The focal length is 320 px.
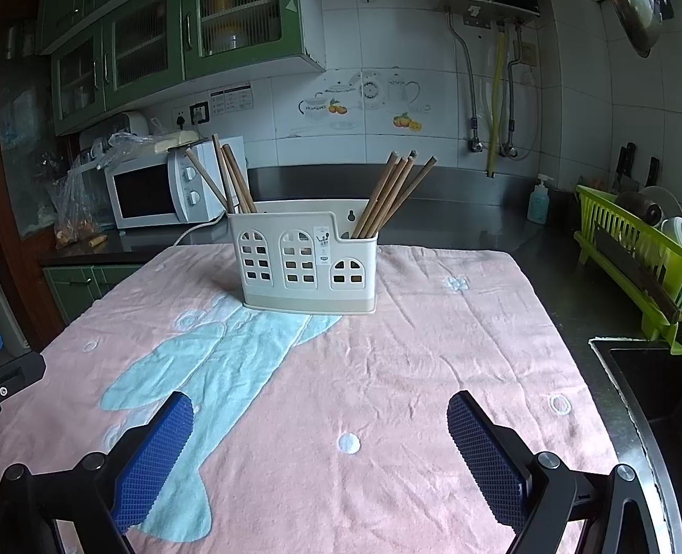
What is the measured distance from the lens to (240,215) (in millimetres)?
399

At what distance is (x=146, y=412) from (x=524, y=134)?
51.07 inches

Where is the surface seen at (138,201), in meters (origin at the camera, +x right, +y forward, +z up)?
(-0.681, 0.923, 0.274)

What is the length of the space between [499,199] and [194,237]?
1039mm

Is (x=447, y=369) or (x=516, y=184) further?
(x=516, y=184)

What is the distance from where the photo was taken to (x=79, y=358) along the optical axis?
347 millimetres

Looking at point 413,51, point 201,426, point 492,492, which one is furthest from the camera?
point 413,51

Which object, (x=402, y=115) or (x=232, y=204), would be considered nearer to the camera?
(x=232, y=204)

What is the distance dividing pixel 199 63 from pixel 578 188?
1078 millimetres

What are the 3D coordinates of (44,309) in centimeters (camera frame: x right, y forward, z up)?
(-125.0, 92.3, -10.5)

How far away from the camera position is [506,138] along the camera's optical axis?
971 mm

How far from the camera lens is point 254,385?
324 millimetres

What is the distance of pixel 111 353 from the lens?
14.20 inches

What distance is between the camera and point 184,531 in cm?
16.9

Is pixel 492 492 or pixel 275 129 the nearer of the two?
pixel 492 492

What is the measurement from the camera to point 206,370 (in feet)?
1.12

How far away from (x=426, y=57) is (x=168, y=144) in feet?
3.07

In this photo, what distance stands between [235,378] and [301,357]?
80 mm

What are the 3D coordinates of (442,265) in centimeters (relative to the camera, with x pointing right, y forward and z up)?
(18.6, 57.2, 2.3)

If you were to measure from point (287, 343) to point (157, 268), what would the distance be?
416 millimetres

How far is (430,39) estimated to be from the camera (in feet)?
2.86

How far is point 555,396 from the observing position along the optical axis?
28.2 centimetres

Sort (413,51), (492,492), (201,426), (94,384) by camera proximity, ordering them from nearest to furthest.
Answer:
1. (492,492)
2. (201,426)
3. (94,384)
4. (413,51)
